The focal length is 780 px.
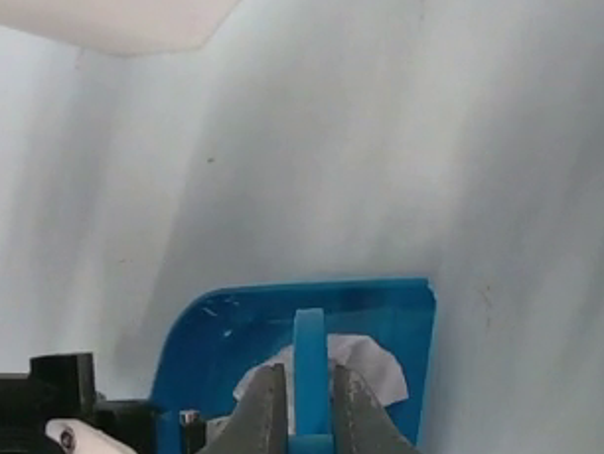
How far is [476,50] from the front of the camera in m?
0.278

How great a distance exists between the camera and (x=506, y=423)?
24.8 centimetres

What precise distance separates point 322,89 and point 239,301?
9.2 centimetres

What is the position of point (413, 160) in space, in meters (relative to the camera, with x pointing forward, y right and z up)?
(0.286, 0.041, 0.024)

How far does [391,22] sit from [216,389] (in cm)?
15.9

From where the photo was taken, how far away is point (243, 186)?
13.23 inches

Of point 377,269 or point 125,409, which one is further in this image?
point 377,269

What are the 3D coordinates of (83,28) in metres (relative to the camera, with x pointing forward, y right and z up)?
(0.342, -0.094, 0.085)

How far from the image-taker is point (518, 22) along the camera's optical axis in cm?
27.0

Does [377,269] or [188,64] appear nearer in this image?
[377,269]

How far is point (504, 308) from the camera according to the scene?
255 millimetres

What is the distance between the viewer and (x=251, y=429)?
108 mm

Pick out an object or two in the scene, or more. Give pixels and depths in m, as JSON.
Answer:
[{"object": "blue brush", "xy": [308, 336], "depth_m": 0.140}]

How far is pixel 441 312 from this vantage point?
10.62 inches

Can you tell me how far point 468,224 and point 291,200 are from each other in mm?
80

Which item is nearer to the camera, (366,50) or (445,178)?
(445,178)

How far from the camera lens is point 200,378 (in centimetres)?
30.7
